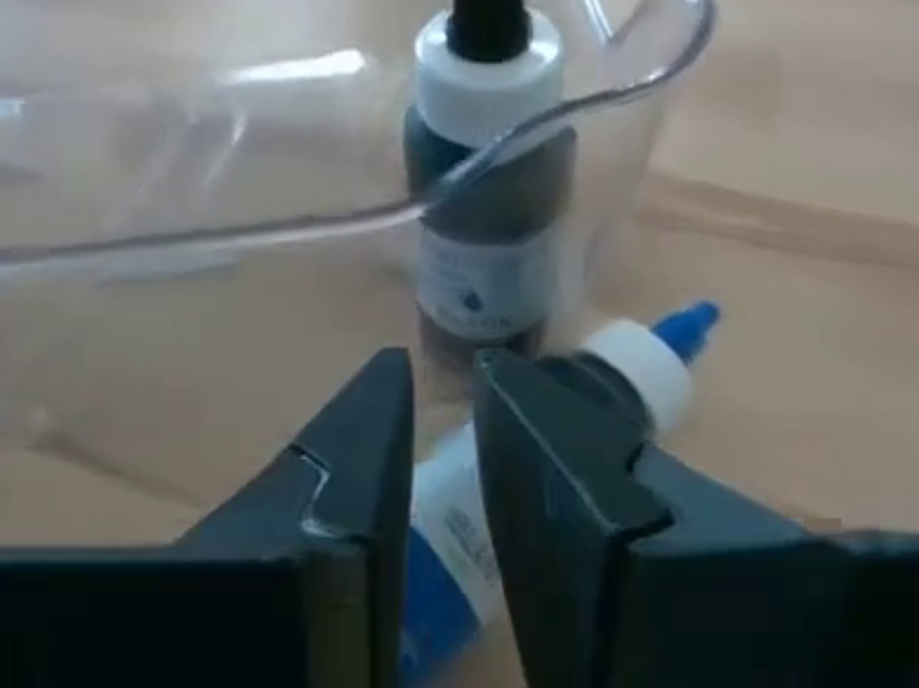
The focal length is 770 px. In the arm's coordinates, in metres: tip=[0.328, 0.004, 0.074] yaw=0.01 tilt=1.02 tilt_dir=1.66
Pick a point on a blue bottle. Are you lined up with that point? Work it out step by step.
Blue bottle: pixel (637, 371)
Spot straight below the gripper: (479, 569)
Error right in the image: about 0.040 m
Error up in the image: about 0.035 m
Image right, in the arm's axes = (cos(yaw), sin(yaw)) = (cos(0.01), sin(0.01)) = (1.000, 0.010)
Image up, in the arm's axes = (-sin(yaw), cos(yaw)) = (-0.010, 1.000)
Move = error right * image right + error up * image up = 0.040 * (1.000, 0.010) + 0.035 * (-0.010, 1.000) = (0.040, 0.035) m
Goal = tip + move = (0.328, 0.004) + (0.040, 0.035) = (0.368, 0.039) m
Length of the move = sqrt(0.040^2 + 0.035^2) = 0.053 m
Lined up (within 0.02 m)? 0.053 >= 0.02, so no
